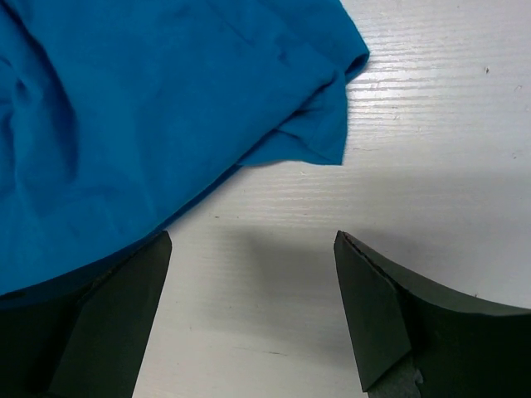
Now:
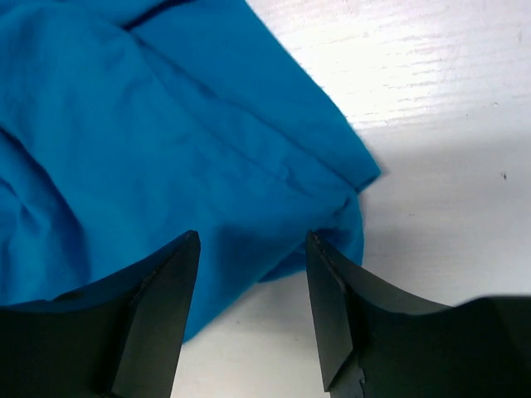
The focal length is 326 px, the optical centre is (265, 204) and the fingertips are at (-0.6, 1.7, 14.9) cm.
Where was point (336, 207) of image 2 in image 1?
[323, 81]
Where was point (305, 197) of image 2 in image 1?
[294, 74]
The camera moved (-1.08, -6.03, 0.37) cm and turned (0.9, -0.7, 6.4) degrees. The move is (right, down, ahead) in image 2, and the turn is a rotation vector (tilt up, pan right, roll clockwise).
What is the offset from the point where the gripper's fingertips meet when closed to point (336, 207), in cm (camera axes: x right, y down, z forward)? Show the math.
Same point in image 1: (323, 81)
Lens distortion: small
Corrected for the turn = (323, 81) rotated by (-0.9, 0.7, -6.4) degrees = (313, 81)
Shift in y = 81 − 207 = -126 px
Pixels from centre = 81 − 204 = -123 px
Depth = (focal length × move down − pixels from centre × move ahead) / shift = (326 × (-6.03) − (-123) × 0.37) / (-126) = (-1965.78 − (-45.51)) / (-126) = -1920.27 / (-126) = 15.2 cm
Right of the camera = (x − centre x) × depth / focal length = (336 − 265) × 15.2 / 326 = 3.3 cm
Down from the camera = (y − centre y) × depth / focal length = (207 − 204) × 15.2 / 326 = 0.1 cm
From the fingertips = (right, down, depth) − fingertips = (3.3, 0.1, 15.2) − (-0.6, 1.7, 14.9) = (3.9, -1.6, 0.3) cm
Between the fingers? maybe
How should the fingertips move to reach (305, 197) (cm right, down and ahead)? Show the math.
Same point in image 1: (294, 74)
Lens distortion: small
Corrected for the turn = (294, 74) rotated by (-0.9, 0.7, -6.4) degrees = (284, 77)
Shift in y = 77 − 197 = -120 px
Pixels from centre = 77 − 204 = -127 px
Depth = (focal length × move down − pixels from centre × move ahead) / shift = (326 × (-6.03) − (-127) × 0.37) / (-120) = (-1965.78 − (-46.99)) / (-120) = -1918.79 / (-120) = 16.0 cm
Right of the camera = (x − centre x) × depth / focal length = (305 − 265) × 16.0 / 326 = 2.0 cm
Down from the camera = (y − centre y) × depth / focal length = (197 − 204) × 16.0 / 326 = -0.3 cm
From the fingertips = (right, down, depth) − fingertips = (2.0, -0.3, 16.0) − (-0.6, 1.7, 14.9) = (2.6, -2.0, 1.1) cm
Between the fingers? no
